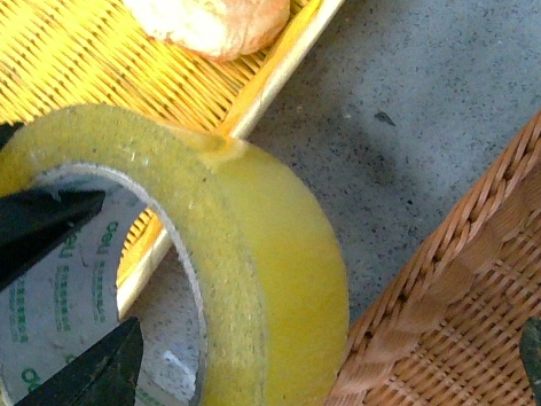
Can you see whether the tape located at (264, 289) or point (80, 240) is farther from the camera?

point (80, 240)

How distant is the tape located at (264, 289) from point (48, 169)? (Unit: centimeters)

6.9 cm

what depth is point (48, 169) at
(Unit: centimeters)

12.3 cm

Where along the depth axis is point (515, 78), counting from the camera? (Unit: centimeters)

25.4 cm

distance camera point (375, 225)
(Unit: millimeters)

262 mm

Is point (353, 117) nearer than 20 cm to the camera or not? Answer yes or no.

no

